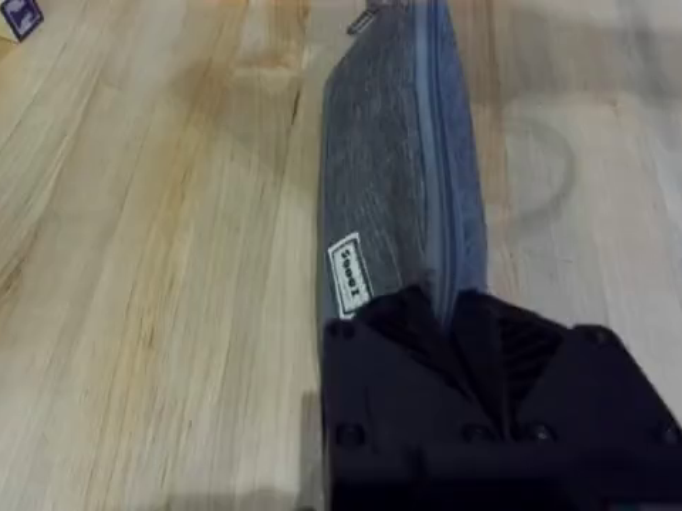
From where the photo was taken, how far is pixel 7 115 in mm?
325

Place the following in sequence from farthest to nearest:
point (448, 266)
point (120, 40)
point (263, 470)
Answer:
point (120, 40) > point (263, 470) > point (448, 266)

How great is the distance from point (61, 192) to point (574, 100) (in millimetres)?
332

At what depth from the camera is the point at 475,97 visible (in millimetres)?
351

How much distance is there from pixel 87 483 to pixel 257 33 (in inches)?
11.98

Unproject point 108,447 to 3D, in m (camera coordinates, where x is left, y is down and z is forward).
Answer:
(0.108, 0.090, 0.235)

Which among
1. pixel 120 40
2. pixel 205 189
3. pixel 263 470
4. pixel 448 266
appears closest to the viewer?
pixel 448 266

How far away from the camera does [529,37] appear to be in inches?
15.01

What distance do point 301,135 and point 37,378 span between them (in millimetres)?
202

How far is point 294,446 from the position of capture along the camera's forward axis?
0.24 metres

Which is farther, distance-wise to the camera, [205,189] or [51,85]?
[51,85]

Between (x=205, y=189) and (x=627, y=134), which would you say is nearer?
(x=205, y=189)

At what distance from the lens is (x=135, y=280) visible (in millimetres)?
276

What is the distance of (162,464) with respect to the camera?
9.18 inches

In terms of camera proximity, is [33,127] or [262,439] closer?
[262,439]

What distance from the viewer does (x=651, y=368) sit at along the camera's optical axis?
0.27 metres

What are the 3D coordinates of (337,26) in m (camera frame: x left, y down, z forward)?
(0.003, -0.166, 0.378)

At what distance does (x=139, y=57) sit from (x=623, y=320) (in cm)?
34.4

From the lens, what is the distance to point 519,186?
31.8 cm

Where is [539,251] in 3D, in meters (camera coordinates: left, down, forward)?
(-0.111, -0.002, 0.297)

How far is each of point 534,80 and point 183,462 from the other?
322mm

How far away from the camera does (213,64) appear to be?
354 mm

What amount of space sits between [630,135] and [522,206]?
96 millimetres
